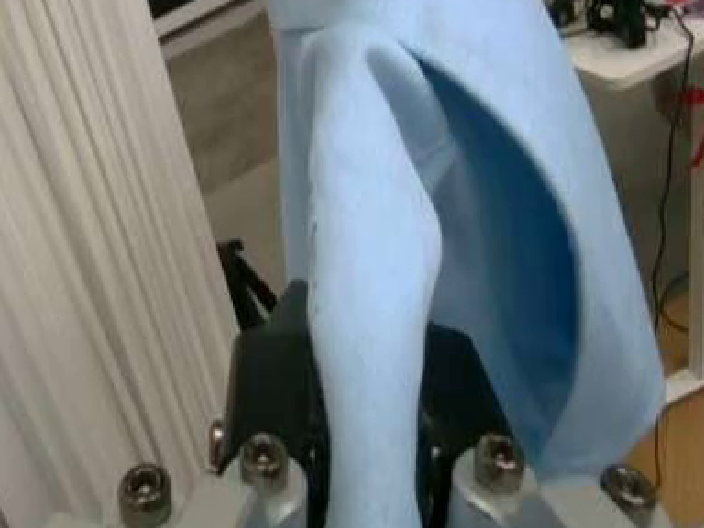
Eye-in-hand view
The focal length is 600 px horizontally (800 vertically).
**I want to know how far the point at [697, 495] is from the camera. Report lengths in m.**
~1.352 metres

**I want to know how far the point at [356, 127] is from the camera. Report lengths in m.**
~0.124 metres

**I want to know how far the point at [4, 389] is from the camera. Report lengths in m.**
~0.981 metres

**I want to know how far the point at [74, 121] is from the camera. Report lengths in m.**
~0.941 metres

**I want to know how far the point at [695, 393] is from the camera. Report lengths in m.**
~1.549 metres

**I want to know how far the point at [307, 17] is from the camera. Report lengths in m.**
~0.146 metres

